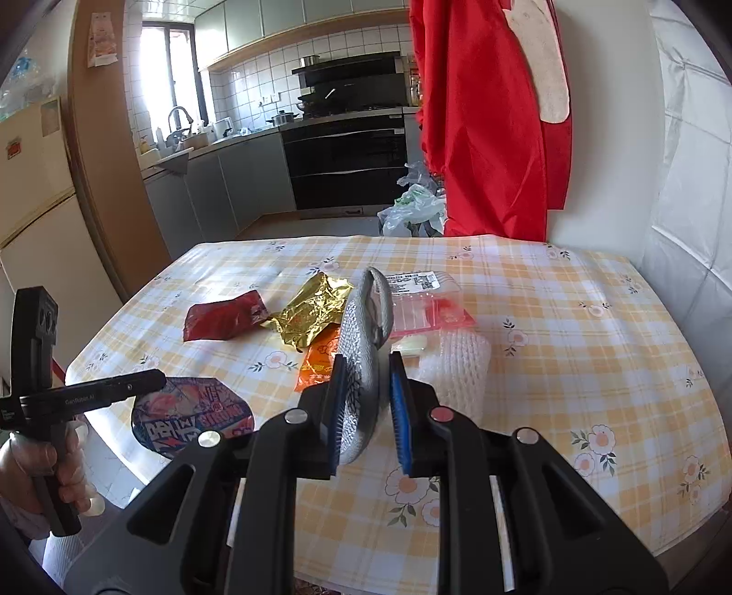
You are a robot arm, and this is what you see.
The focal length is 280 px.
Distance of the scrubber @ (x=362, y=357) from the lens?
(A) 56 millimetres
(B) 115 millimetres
(B) 115 millimetres

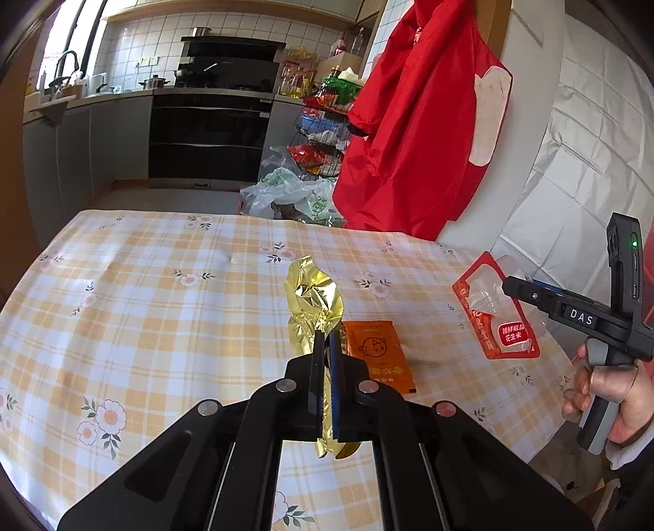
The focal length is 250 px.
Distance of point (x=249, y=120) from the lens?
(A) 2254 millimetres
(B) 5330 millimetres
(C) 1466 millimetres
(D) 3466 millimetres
(C) 1466 millimetres

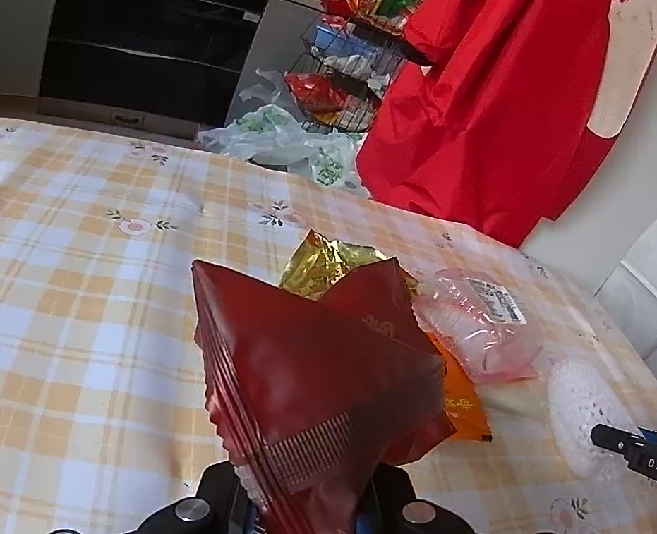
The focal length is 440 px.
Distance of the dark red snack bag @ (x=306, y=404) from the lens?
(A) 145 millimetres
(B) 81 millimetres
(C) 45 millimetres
(B) 81 millimetres

